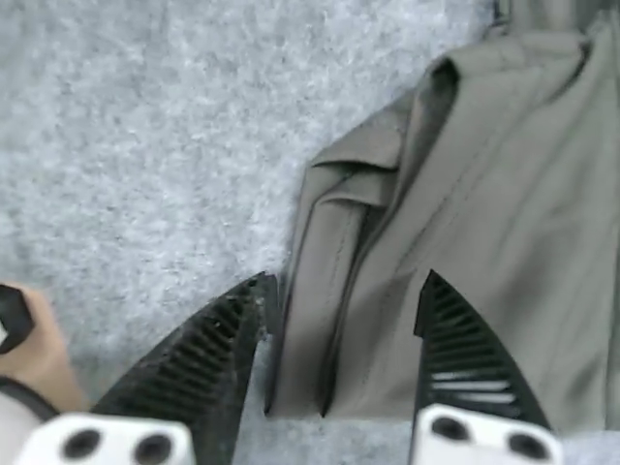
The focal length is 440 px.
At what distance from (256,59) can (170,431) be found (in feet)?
0.271

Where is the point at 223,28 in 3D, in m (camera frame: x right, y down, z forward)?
(-0.019, -0.046, 0.103)

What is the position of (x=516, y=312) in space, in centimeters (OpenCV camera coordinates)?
(6.6, 2.7, 13.8)

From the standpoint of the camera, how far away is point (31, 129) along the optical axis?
0.349 ft

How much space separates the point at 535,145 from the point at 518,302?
4.8 cm

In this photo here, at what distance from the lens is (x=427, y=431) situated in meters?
0.074

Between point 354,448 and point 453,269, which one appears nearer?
point 453,269

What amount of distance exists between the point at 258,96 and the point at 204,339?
0.060m

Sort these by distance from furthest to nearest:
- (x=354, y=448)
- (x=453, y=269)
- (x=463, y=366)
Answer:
(x=354, y=448) > (x=453, y=269) > (x=463, y=366)

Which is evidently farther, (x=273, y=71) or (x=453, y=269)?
(x=453, y=269)

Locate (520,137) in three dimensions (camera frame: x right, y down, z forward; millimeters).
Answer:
(59, -25, 121)

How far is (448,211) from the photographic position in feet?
0.400

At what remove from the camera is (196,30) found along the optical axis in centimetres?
10.2

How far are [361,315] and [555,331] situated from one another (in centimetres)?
6.4

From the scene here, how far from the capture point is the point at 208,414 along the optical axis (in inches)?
3.21

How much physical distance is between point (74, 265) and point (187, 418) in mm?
64

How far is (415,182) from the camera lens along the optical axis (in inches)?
4.66

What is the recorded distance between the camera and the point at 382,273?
0.128 metres

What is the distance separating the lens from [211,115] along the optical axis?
0.363 ft

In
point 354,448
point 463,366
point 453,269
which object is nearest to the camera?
point 463,366

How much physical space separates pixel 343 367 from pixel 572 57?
0.109m

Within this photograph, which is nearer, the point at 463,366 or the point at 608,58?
the point at 463,366

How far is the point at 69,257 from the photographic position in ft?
0.395
